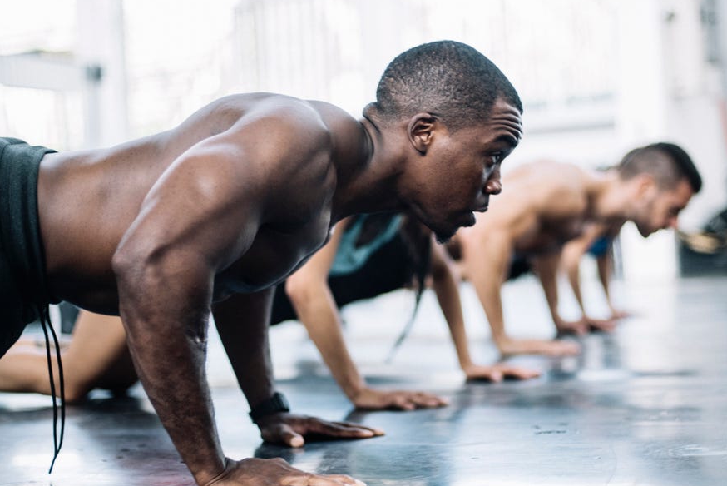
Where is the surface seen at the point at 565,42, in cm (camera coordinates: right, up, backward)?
(167, 166, -852)

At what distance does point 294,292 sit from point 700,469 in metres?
1.09

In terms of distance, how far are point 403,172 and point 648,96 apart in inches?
262

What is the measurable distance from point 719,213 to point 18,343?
615cm

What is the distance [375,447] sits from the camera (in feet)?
5.91

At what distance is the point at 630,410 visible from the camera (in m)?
2.07

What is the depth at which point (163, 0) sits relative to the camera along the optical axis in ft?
27.1

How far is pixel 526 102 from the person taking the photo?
28.6ft

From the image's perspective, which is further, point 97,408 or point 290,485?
point 97,408

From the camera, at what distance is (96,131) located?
22.5ft

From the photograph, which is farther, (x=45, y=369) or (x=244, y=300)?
(x=45, y=369)

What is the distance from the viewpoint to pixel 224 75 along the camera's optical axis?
347 inches

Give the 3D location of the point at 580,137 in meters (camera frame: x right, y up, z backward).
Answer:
(1.79, 0.87, -8.49)

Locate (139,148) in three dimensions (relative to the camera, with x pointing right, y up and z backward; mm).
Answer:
(-328, 138, -1526)

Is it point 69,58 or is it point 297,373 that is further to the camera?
point 69,58

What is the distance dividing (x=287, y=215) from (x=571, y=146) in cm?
737

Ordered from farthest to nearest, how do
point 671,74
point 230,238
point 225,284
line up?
1. point 671,74
2. point 225,284
3. point 230,238

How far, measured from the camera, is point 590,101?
338 inches

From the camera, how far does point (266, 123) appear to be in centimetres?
138

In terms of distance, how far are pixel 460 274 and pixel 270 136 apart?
4481 mm

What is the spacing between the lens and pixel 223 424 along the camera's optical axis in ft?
7.14

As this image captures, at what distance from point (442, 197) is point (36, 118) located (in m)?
5.18

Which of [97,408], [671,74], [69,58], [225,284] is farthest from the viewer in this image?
[671,74]
